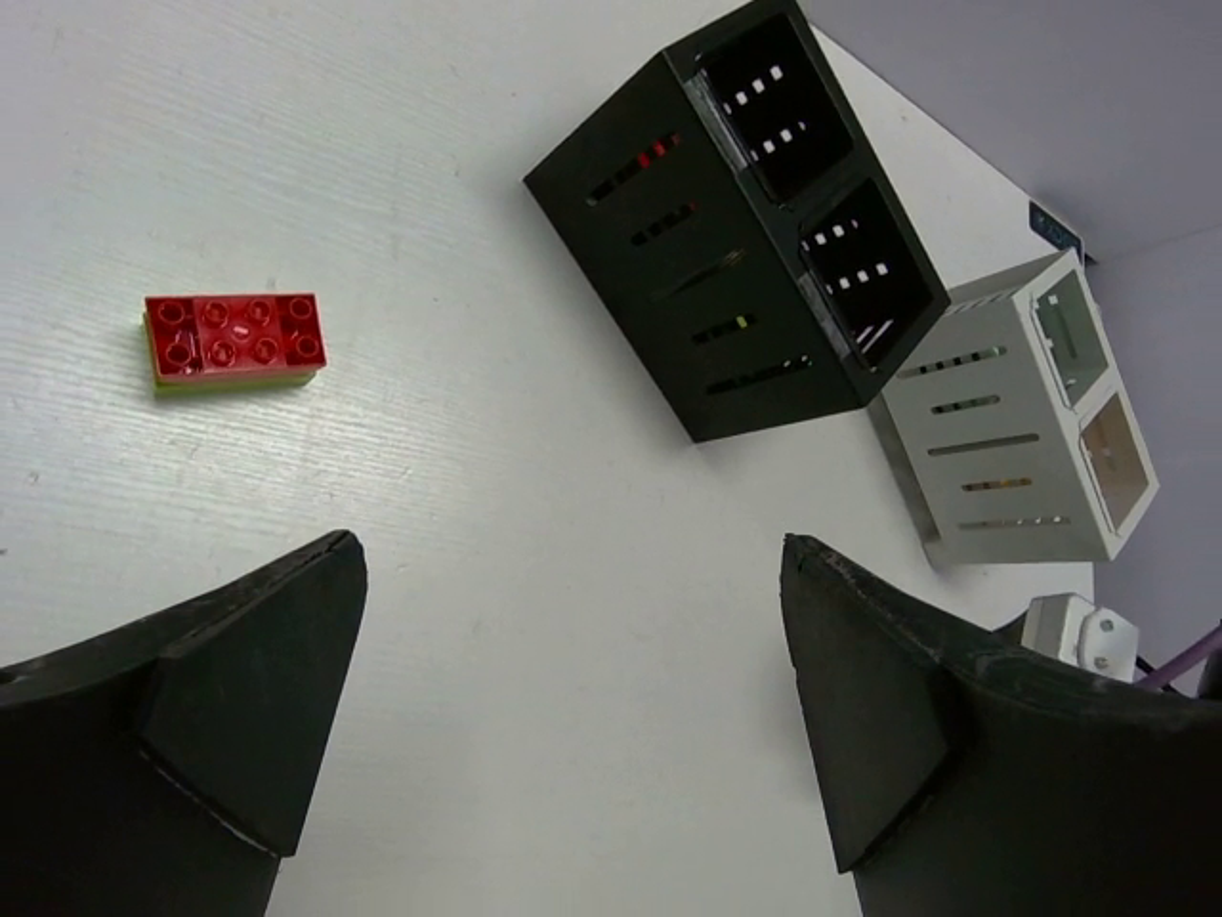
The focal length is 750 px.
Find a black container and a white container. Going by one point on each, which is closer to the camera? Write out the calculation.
Black container: at (722, 201), depth ≈ 34.5 cm
White container: at (1012, 411), depth ≈ 48.6 cm
Depths: 34.5 < 48.6
Closer: black container
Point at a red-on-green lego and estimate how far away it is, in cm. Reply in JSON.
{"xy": [249, 339], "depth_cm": 30.1}
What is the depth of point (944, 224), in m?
0.66
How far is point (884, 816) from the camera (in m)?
0.10
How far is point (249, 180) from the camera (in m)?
0.34
